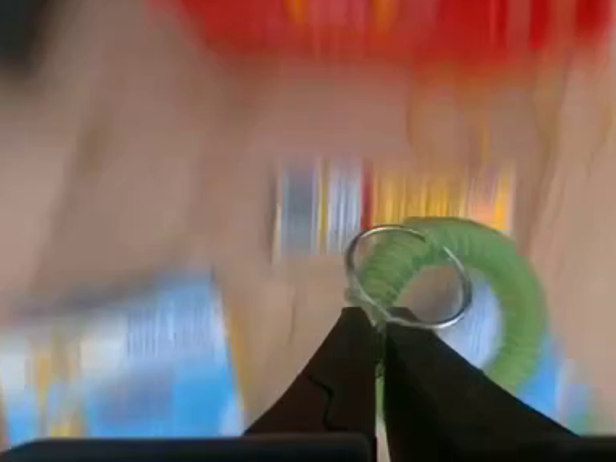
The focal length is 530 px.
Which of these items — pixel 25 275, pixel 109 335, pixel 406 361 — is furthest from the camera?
pixel 25 275

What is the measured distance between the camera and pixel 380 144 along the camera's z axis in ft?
0.720

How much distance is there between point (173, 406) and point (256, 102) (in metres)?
0.119

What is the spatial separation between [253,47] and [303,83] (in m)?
0.025

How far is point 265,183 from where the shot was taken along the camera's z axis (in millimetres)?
211

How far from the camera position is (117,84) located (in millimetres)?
207

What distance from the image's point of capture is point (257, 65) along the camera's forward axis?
216 mm

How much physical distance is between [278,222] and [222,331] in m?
0.049

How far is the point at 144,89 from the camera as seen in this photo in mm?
209

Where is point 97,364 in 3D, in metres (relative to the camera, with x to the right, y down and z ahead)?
(-0.068, 0.043, 0.172)

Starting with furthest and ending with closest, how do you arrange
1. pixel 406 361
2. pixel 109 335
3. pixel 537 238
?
pixel 537 238 → pixel 109 335 → pixel 406 361

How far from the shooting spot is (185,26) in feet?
0.699

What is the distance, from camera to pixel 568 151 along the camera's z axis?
23.1 cm

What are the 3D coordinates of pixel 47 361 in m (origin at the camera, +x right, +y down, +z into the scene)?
(-0.083, 0.042, 0.170)

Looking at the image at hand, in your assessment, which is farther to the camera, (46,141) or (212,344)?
(46,141)

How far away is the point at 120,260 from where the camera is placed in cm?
20.1

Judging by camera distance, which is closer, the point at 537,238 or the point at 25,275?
the point at 25,275

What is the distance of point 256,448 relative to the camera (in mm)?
36

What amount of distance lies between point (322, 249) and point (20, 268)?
111 millimetres

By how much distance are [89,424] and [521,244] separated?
0.590 feet

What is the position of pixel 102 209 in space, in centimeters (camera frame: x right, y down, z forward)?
(-7.7, -0.8, 20.2)

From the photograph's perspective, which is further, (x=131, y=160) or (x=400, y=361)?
(x=131, y=160)

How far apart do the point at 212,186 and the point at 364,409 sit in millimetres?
156
